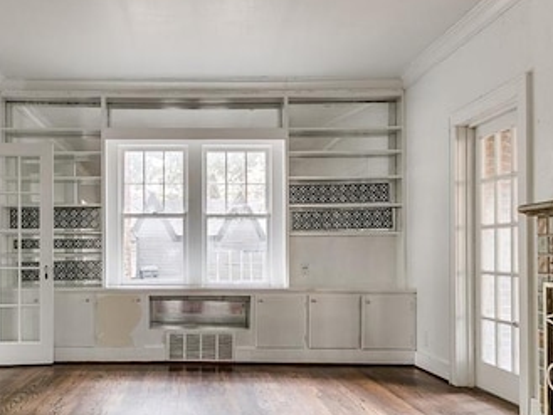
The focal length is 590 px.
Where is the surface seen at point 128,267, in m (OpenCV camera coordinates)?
(-1.48, 0.61, 5.68)

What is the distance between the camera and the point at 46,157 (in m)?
5.17

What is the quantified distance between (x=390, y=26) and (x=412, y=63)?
3.27 ft

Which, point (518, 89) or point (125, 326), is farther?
point (125, 326)

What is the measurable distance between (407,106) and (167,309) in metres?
3.07

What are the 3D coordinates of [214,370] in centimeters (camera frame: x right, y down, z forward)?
(-57, 147, 518)

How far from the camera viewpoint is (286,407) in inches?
156

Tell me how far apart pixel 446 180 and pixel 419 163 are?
646 millimetres

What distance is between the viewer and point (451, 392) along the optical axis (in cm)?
459

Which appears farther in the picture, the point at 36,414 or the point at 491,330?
the point at 491,330

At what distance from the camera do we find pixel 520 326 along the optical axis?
388cm

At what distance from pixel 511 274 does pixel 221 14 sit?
8.86 feet

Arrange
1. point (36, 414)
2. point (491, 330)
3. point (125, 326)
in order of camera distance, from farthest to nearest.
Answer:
point (125, 326)
point (491, 330)
point (36, 414)

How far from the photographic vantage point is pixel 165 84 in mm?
5736

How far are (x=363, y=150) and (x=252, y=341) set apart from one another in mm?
2197

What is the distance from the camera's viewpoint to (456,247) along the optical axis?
4.87m

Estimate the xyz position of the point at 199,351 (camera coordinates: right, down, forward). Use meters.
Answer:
(-0.74, 1.38, 5.46)

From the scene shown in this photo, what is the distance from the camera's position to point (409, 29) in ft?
15.7

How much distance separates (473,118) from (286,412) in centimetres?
258

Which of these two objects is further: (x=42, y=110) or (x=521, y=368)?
(x=42, y=110)

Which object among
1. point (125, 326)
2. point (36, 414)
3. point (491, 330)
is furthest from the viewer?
point (125, 326)

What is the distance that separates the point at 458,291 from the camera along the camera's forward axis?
4819 mm

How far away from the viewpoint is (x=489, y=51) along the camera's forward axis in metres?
4.42
